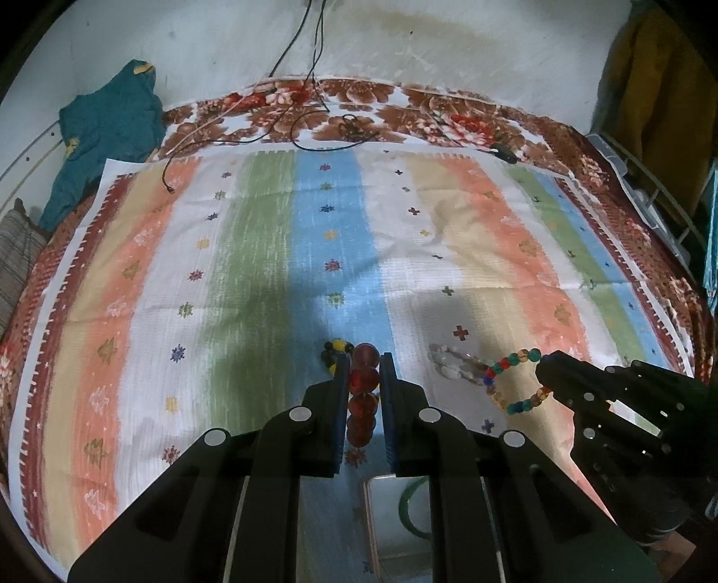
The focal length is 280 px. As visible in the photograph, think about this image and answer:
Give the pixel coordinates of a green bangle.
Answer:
(404, 506)

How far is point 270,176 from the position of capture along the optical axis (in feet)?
1.498

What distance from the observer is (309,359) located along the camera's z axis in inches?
11.03

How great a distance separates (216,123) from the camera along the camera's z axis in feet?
1.852

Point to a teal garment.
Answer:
(107,130)

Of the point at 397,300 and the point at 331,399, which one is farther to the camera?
the point at 397,300

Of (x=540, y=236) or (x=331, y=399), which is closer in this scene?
(x=331, y=399)

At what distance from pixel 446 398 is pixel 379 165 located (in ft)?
1.457

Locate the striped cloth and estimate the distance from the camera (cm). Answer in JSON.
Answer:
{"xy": [269, 268], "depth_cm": 34.2}

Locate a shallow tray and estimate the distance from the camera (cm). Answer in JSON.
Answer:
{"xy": [382, 528], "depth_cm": 18.3}

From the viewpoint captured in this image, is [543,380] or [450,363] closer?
[543,380]

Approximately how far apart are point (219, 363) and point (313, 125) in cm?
60.4

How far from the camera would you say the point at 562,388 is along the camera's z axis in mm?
131

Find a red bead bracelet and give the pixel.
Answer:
(362, 395)

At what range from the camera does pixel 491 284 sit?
35.9 cm

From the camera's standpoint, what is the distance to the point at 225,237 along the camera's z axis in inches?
14.31

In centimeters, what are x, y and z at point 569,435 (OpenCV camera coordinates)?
(25.8, 17.5, 24.1)

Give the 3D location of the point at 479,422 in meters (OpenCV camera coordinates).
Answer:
(0.123, 0.135, 0.254)

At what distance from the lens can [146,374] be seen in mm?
234

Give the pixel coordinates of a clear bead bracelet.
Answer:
(448, 363)

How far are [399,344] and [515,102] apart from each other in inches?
41.45

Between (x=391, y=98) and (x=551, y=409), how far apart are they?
2.778 feet

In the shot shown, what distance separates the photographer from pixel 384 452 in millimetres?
234
